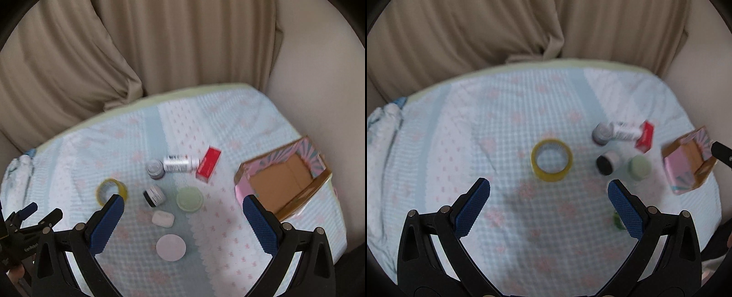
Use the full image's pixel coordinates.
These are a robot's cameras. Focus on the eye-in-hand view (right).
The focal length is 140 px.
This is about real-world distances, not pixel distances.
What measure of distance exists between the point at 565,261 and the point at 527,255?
0.274 ft

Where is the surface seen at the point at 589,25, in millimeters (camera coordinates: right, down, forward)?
(205, -602, 517)

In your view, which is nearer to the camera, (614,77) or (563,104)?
(563,104)

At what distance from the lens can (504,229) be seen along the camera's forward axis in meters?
0.254

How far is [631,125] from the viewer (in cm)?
38.5

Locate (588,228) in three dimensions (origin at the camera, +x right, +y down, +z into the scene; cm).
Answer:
(8.9, 19.5, 27.0)

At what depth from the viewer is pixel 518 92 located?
1.525ft

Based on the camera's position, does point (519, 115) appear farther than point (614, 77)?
No

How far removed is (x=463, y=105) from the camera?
42.6cm

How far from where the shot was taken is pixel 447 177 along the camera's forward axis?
296 mm

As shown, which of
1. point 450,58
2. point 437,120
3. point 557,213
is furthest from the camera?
point 450,58

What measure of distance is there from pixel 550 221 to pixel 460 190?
0.232 m

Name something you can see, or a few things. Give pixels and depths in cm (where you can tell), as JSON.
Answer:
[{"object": "open pink cardboard box", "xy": [691, 160]}, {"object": "yellow tape roll", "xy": [551, 159], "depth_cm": 35.5}, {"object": "crumpled light-blue blanket", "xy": [381, 128]}]

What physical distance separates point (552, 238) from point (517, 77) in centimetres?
55.6

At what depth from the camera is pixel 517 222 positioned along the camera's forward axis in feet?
0.876

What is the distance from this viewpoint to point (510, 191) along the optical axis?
0.993 feet

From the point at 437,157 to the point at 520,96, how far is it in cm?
33.8

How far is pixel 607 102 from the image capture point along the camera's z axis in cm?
46.5
